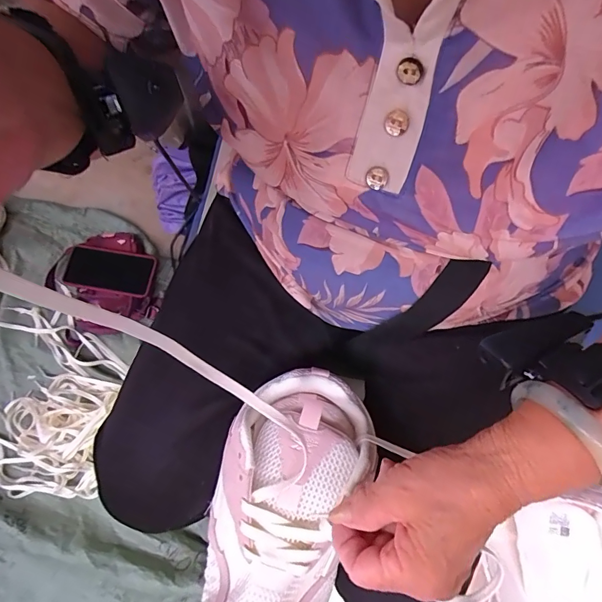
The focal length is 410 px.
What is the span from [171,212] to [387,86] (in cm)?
68.3

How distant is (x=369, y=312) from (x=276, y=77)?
20.1 centimetres

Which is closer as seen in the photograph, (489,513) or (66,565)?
(489,513)

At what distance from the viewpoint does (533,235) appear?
8.49 inches

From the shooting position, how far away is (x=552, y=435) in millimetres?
214

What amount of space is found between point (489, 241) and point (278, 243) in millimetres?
166

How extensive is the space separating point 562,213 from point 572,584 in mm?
426

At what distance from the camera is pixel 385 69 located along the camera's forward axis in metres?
0.19

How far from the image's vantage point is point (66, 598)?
0.65 meters

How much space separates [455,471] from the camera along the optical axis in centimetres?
22.2

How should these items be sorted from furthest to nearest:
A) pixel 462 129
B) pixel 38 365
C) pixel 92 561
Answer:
1. pixel 38 365
2. pixel 92 561
3. pixel 462 129

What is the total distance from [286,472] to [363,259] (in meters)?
0.17

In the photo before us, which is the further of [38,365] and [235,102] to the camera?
[38,365]

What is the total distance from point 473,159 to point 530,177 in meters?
0.03

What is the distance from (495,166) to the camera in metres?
0.20

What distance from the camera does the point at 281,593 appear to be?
11.56 inches

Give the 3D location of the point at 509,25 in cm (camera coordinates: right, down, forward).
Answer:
(8.6, -11.4, 16.3)

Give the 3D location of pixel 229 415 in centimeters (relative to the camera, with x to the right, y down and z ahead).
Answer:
(-6.1, 9.8, 35.4)

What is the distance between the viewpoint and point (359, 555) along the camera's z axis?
243 millimetres

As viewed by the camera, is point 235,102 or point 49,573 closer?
point 235,102

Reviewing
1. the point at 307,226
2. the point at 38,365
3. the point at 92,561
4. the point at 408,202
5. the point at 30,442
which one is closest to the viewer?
the point at 408,202

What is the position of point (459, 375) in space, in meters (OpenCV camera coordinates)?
(0.136, 0.063, 0.350)

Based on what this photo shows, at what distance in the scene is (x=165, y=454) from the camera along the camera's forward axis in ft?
1.12
